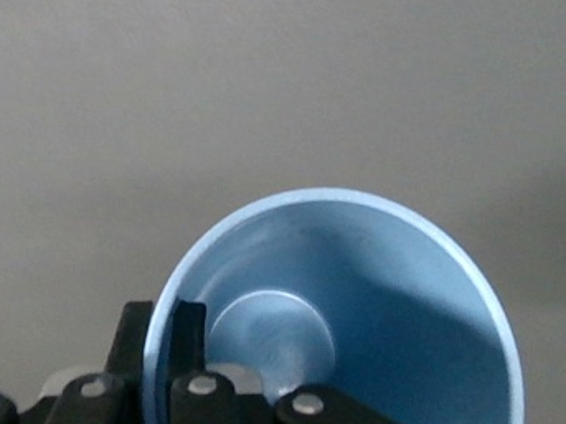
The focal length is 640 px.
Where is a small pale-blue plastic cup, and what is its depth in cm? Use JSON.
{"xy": [344, 343], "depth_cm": 21.2}
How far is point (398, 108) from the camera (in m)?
0.397
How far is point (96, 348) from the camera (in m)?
0.549
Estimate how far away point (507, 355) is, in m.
0.145
